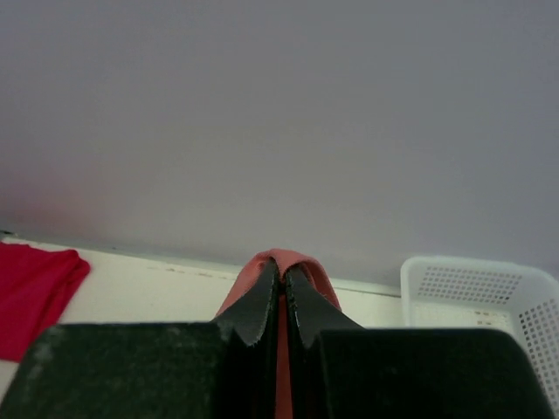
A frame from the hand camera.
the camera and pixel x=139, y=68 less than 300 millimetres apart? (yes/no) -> No
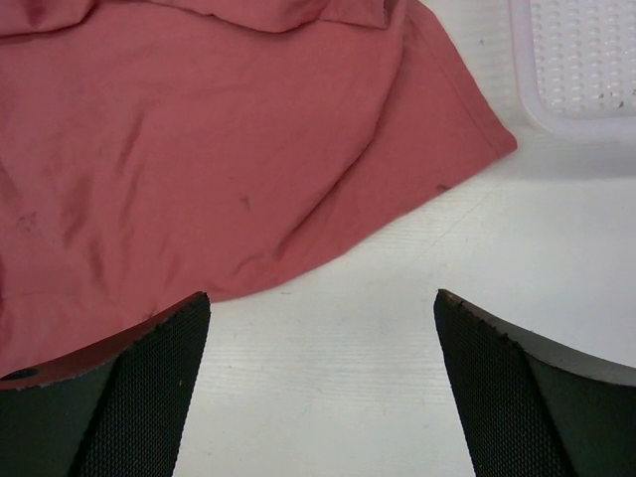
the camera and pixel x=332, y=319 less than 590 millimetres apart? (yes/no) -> Yes
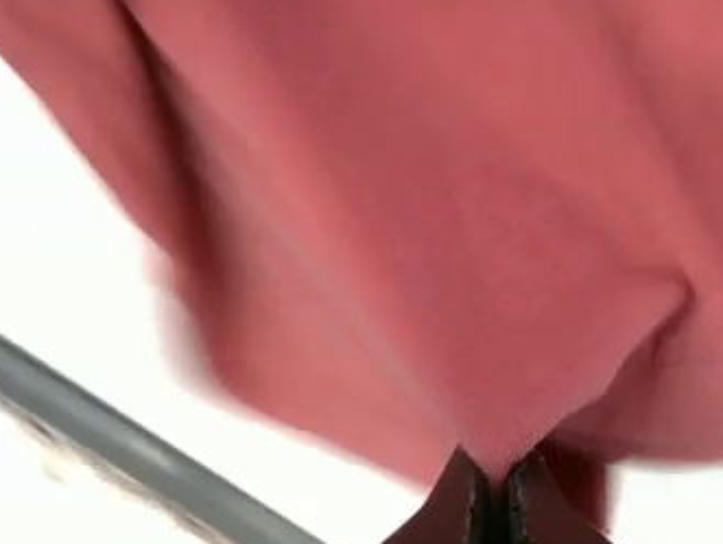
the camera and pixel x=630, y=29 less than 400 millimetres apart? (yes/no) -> Yes
